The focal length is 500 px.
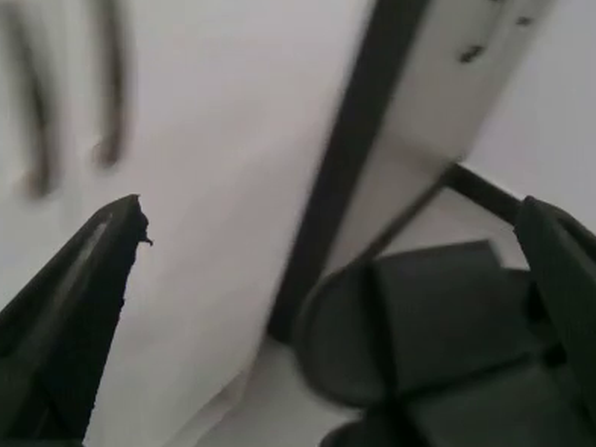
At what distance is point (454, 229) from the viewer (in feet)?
4.309

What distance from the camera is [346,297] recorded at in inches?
12.90

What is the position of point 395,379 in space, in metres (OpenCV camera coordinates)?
(0.057, 0.093, 0.296)

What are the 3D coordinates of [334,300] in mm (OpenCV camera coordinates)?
(23, 50, 324)

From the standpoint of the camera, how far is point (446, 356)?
0.303 m

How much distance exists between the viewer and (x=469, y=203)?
141.4 centimetres

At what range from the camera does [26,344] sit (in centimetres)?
8.0

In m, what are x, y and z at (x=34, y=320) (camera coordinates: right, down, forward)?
(-0.046, 0.017, 0.085)

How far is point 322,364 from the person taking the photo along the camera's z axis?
0.300 meters

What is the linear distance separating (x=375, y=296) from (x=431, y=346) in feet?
0.154

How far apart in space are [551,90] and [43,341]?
4.352ft

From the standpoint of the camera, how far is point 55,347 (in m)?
0.081

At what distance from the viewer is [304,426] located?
2.694 feet

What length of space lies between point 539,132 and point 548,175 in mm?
117

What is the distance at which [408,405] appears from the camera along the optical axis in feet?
0.954
